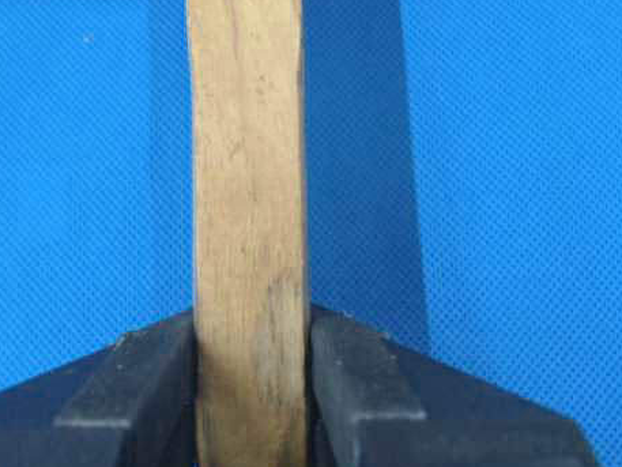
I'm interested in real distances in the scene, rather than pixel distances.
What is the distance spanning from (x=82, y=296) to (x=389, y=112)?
0.072 meters

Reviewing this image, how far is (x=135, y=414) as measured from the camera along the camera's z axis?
0.281ft

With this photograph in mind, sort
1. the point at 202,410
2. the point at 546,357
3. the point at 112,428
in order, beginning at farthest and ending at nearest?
the point at 546,357 → the point at 202,410 → the point at 112,428

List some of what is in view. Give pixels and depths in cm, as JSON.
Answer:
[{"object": "handle", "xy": [248, 185], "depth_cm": 13.2}]

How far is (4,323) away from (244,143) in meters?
0.070

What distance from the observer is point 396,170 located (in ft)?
0.593

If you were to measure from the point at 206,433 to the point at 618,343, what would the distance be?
0.288 ft

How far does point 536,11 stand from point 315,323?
9.4 centimetres

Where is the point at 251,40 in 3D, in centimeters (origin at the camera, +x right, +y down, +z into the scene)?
(-0.9, -2.9, 13.4)

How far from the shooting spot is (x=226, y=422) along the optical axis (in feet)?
0.420

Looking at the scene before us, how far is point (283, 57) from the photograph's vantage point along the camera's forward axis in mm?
134

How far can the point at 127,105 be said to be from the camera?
0.182 meters

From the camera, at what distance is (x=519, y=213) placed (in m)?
0.179

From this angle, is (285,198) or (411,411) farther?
(285,198)

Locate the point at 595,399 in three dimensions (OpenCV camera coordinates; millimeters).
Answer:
(54, 32, 171)

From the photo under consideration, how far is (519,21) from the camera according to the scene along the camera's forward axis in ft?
0.619

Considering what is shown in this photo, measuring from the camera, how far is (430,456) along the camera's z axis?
0.078m

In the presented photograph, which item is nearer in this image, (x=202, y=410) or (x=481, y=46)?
(x=202, y=410)
